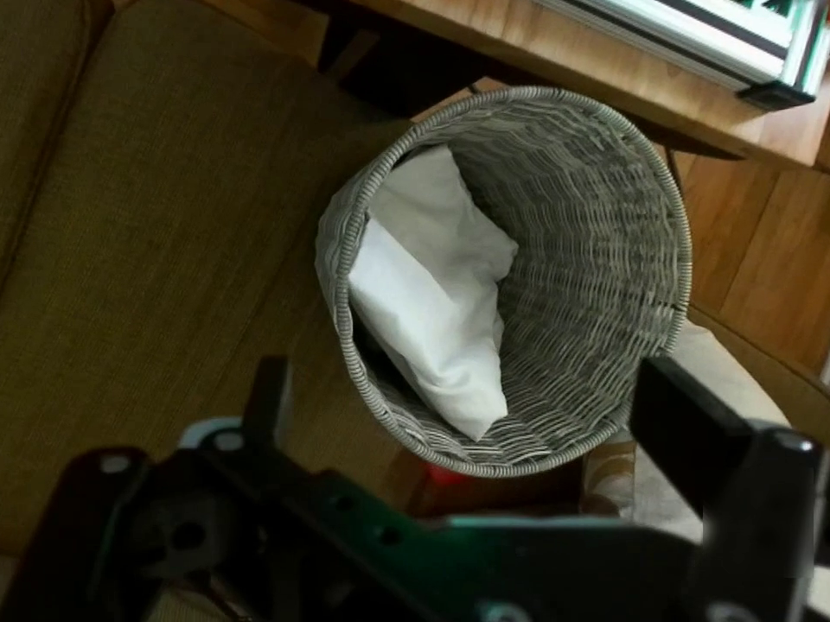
**Question:** What's the grey woven basket at (567, 178)'s width?
**Answer:** Best guess: 10.7 inches.

**Question:** Camera-to-grey woven basket at (567, 178) range?
**Answer:** 20.9 inches or so.

